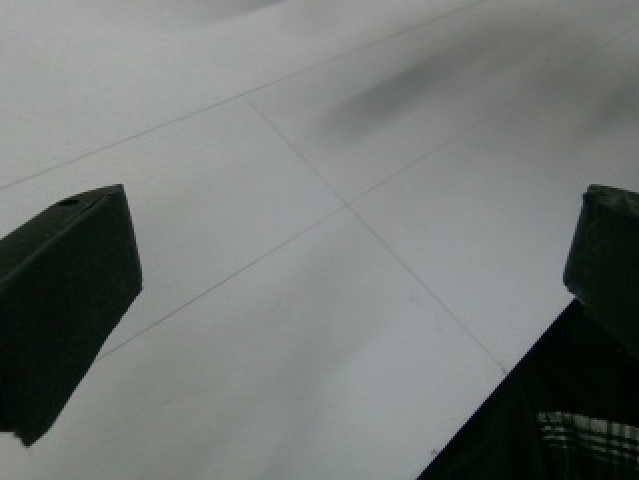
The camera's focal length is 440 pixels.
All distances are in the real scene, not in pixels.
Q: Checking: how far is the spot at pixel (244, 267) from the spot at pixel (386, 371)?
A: 8 cm
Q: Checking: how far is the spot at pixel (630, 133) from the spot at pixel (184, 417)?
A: 34 cm
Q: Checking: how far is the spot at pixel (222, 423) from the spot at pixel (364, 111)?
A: 19 cm
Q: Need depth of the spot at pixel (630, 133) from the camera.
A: 30 cm
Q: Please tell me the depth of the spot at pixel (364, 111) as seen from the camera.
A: 26 cm
